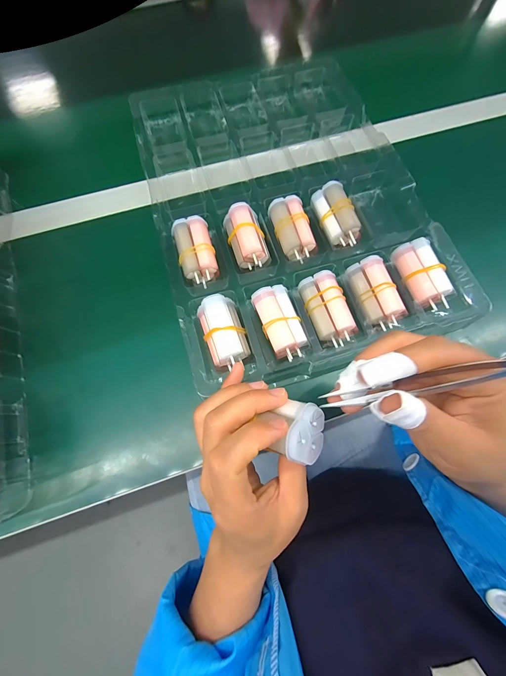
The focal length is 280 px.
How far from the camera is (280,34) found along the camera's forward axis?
122.0cm

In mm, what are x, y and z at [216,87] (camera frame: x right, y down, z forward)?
(-48, -331, 376)

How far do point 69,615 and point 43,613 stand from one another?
0.063 metres

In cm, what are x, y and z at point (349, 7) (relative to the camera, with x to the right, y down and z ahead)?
(44.6, -152.4, 130.7)

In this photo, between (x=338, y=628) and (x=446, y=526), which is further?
(x=446, y=526)

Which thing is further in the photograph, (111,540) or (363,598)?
(111,540)

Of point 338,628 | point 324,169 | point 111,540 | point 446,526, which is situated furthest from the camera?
point 111,540

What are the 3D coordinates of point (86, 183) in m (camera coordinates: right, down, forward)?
(-1.184, -1.099, 2.017)

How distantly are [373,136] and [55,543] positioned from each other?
113.7 centimetres

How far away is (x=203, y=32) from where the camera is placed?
1199 mm

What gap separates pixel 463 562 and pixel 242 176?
1.371 ft

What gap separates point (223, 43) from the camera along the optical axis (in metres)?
1.239

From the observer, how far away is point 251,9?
3.746 ft

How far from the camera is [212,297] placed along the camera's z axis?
0.264m

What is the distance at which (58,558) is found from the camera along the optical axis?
0.761 metres

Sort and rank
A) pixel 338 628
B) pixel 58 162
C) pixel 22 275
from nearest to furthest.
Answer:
pixel 338 628
pixel 22 275
pixel 58 162

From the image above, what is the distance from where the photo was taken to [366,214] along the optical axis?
0.336 m

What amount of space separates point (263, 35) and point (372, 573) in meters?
1.783

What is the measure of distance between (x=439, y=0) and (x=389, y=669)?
1.939 m

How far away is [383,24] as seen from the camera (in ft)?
4.268

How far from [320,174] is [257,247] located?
0.505 feet

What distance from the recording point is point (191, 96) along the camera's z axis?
37.7 cm
